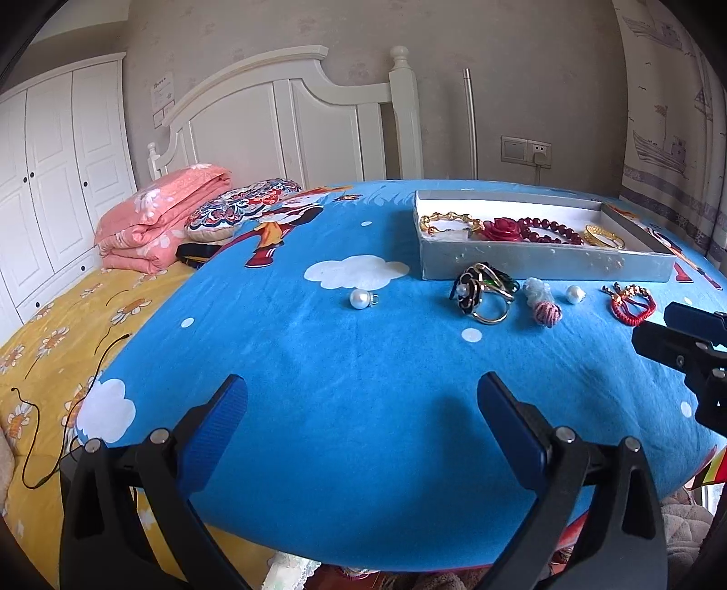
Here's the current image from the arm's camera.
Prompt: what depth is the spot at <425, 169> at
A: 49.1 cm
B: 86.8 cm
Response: B

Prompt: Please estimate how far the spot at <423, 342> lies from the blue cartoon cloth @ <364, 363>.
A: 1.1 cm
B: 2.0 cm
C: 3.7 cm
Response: C

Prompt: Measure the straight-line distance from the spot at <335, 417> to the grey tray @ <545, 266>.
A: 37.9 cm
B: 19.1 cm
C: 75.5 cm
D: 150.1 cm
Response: B

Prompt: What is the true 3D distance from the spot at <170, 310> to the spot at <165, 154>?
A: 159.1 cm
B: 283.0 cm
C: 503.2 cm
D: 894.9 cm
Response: A

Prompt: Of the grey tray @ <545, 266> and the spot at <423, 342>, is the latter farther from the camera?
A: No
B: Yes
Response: A

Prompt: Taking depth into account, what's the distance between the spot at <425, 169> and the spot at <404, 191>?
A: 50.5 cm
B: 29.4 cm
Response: A

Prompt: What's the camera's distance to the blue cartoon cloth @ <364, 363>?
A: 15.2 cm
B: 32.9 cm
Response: A

